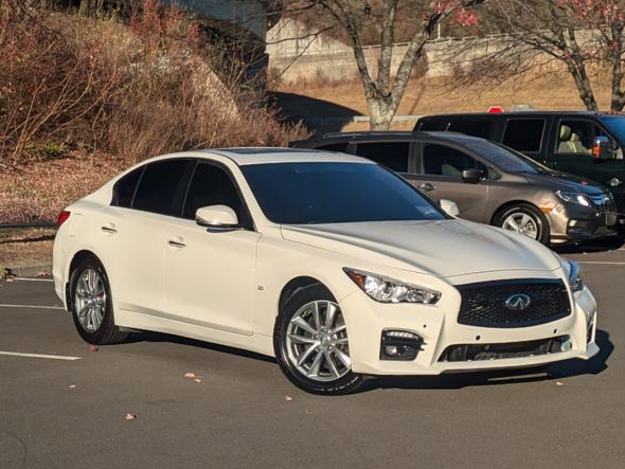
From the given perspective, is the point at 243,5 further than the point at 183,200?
Yes

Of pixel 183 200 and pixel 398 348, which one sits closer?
pixel 398 348

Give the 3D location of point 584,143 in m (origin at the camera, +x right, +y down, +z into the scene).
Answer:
(4.24, -1.42, 18.35)

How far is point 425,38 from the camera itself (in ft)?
81.1

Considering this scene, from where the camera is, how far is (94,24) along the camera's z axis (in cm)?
2626

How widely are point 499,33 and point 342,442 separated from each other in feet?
102

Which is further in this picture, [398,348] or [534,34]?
[534,34]

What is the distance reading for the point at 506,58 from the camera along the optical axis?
35.1m

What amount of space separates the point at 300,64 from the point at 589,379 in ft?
236

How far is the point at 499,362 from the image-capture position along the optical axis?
277 inches

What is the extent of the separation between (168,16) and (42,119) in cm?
474

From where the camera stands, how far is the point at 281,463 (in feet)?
19.2

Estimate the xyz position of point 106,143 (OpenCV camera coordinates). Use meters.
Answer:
(-4.38, -1.94, 25.10)

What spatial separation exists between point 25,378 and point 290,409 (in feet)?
6.91

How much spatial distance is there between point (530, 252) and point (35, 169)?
16.6 meters

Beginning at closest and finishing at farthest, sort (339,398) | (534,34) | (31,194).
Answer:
(339,398) → (31,194) → (534,34)

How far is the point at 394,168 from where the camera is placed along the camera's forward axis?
16.7 m

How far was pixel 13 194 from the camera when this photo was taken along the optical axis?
68.5 feet

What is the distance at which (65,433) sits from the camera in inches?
256

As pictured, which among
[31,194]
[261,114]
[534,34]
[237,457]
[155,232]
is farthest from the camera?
[534,34]

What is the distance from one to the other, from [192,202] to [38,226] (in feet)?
30.8

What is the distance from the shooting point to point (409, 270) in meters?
7.00

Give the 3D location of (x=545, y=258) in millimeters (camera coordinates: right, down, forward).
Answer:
(1507, 158, 7628)
